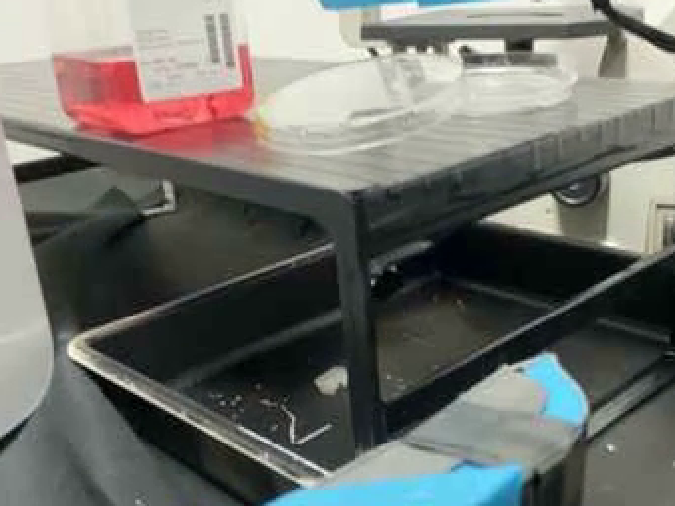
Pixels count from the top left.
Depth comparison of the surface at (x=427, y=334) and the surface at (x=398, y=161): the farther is the surface at (x=427, y=334).
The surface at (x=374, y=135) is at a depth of 0.365 metres.
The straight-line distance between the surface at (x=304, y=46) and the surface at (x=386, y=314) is 0.558 metres.
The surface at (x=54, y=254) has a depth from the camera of 0.647 metres.
